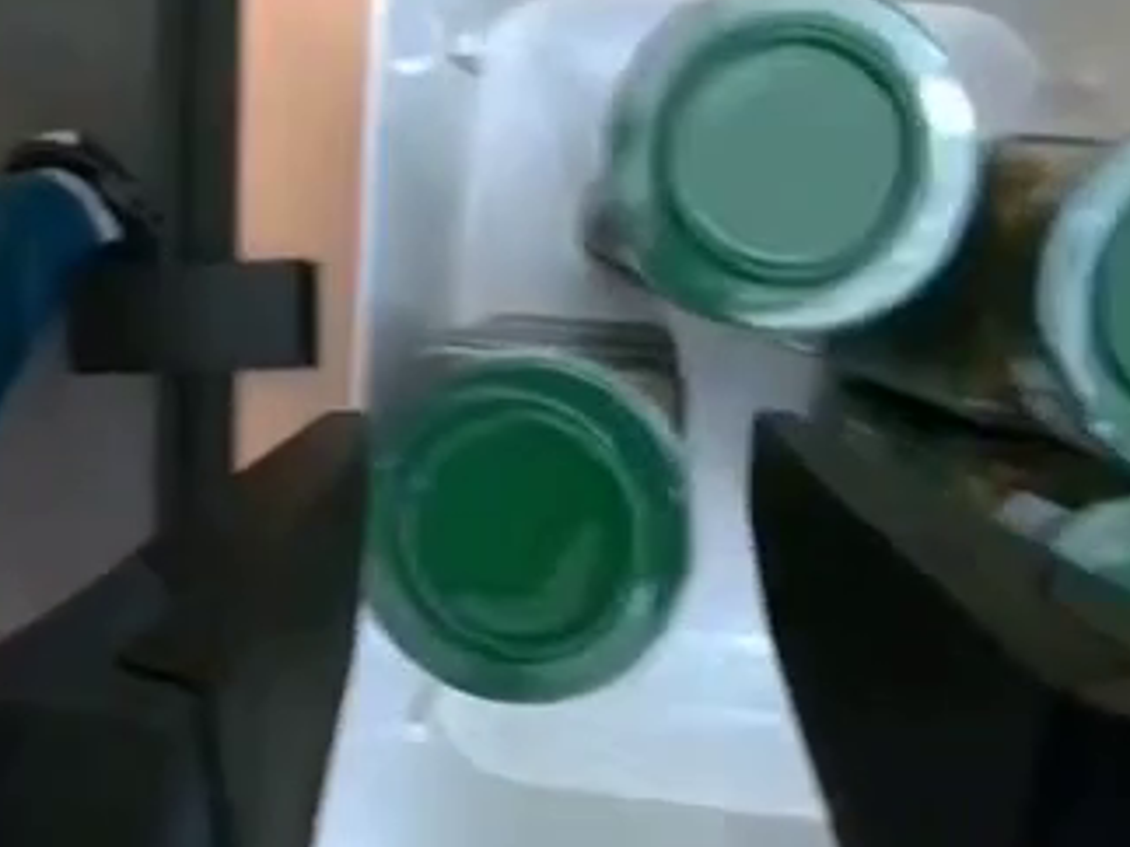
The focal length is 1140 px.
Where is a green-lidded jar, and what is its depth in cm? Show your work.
Position in the image: (788, 162)
Edges: (610, 109), (973, 200)
Span in pixels = √((973 - 610)² + (200 - 109)²) = 374 px
True span ≈ 4.5 cm
Depth = focal length × true span / span in pixels = 1140 × 4.5 / 374 = 13.7 cm
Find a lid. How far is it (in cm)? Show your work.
Position in the image: (526, 537)
Edges: (528, 358), (528, 701)
Span in pixels = 701 - 358 = 343 px
True span ≈ 4.3 cm
Depth = focal length × true span / span in pixels = 1140 × 4.3 / 343 = 14.3 cm
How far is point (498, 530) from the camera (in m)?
0.141
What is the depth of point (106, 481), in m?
1.046
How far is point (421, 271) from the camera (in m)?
0.219
